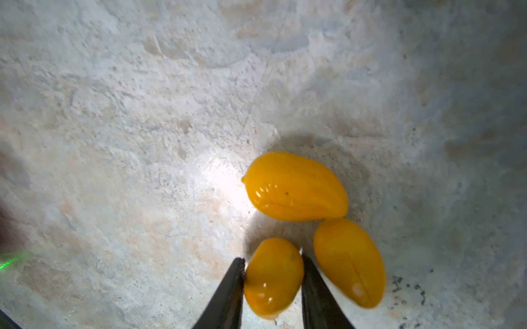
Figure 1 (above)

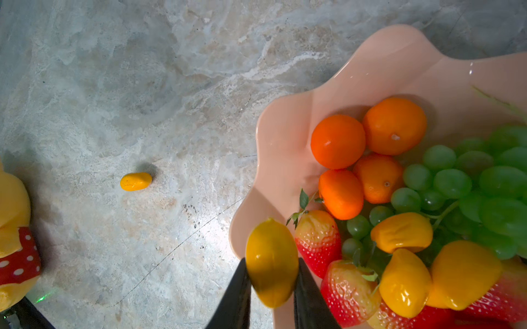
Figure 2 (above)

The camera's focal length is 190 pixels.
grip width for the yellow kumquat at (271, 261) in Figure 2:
2.3 centimeters
